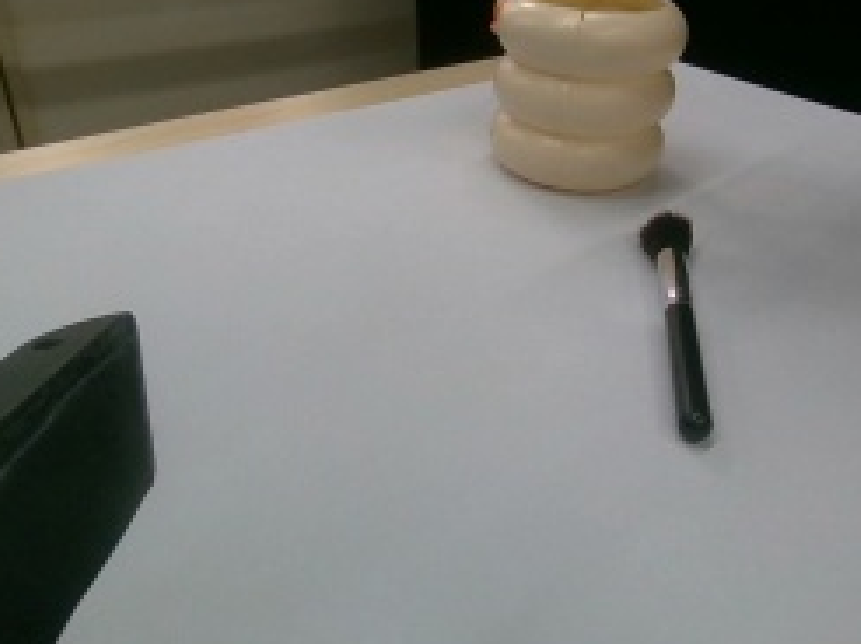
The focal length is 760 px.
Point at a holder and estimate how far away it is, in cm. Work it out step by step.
Location: (586, 89)
Endpoints: (495, 87), (673, 87)
Size in pixels = 673 - 495 = 178 px
True size ≈ 9.7 cm
Distance from the camera = focal length · true size / size in pixels = 760 · 9.7 / 178 = 41.4 cm
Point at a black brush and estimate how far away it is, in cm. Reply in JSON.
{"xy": [680, 330], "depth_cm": 30.0}
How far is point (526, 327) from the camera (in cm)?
31.6
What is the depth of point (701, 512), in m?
0.235
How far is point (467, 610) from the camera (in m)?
0.202
